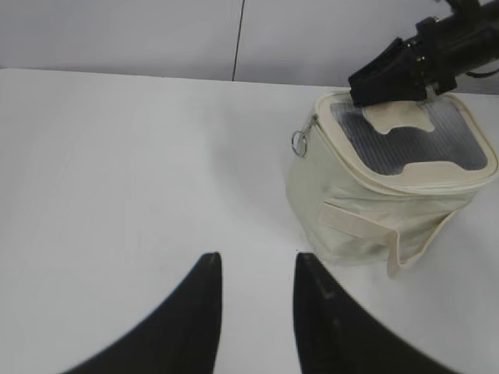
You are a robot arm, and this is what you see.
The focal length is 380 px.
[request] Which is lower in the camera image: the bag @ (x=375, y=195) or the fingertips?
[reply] The fingertips
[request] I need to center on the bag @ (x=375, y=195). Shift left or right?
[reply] Right
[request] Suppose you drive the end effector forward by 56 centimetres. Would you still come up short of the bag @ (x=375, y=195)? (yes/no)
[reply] No
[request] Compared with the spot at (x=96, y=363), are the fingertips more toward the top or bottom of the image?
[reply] Top
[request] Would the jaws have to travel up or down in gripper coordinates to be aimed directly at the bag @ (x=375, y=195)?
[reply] Down
